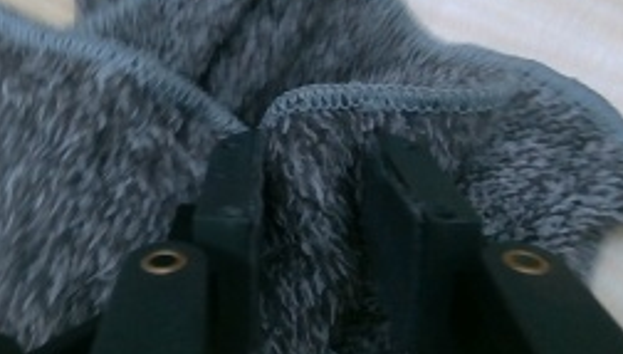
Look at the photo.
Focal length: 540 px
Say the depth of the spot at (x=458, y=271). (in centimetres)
around 7.8 centimetres
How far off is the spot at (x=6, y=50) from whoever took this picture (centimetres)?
around 15.1 centimetres
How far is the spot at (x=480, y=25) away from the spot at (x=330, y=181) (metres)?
around 0.067 metres
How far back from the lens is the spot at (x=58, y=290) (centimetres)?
around 11.2 centimetres
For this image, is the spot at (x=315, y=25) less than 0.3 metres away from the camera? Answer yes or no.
yes
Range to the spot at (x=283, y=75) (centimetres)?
around 13.4 centimetres
